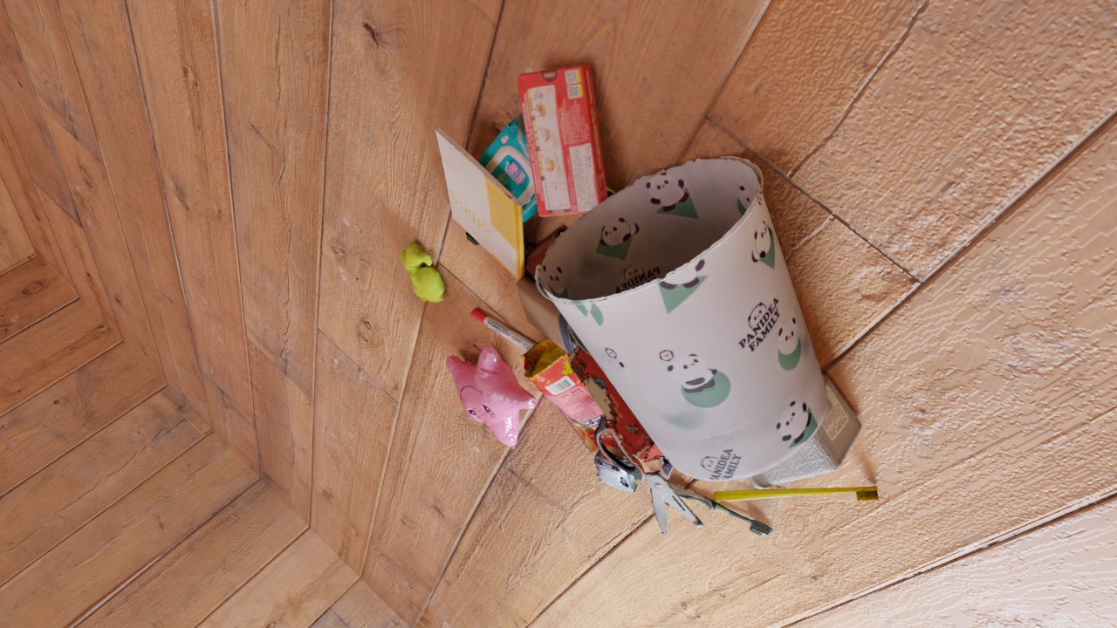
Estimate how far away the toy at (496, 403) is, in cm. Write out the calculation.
Edge pixels: (447, 357), (516, 443)
Real size ≈ 17.7 cm
Apparent size = sqrt((516 - 447)^2 + (443 - 357)^2) = 110 px
Focal length ≈ 800 px
Distance from the camera = focal length * real size / apparent size = 800 * 17.7 / 110 = 128.7 cm
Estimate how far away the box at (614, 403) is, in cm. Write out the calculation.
Edge pixels: (570, 351), (650, 462)
Real size ≈ 16.6 cm
Apparent size = sqrt((650 - 570)^2 + (462 - 351)^2) = 137 px
Distance from the camera = focal length * real size / apparent size = 800 * 16.6 / 137 = 96.9 cm
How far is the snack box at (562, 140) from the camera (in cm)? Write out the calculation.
Edge pixels: (558, 68), (578, 216)
Real size ≈ 15.9 cm
Apparent size = sqrt((578 - 558)^2 + (216 - 68)^2) = 149 px
Distance from the camera = focal length * real size / apparent size = 800 * 15.9 / 149 = 85.4 cm
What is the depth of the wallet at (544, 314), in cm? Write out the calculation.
Edge pixels: (516, 283), (572, 347)
Real size ≈ 11.2 cm
Apparent size = sqrt((572 - 516)^2 + (347 - 283)^2) = 85 px
Distance from the camera = focal length * real size / apparent size = 800 * 11.2 / 85 = 105.4 cm
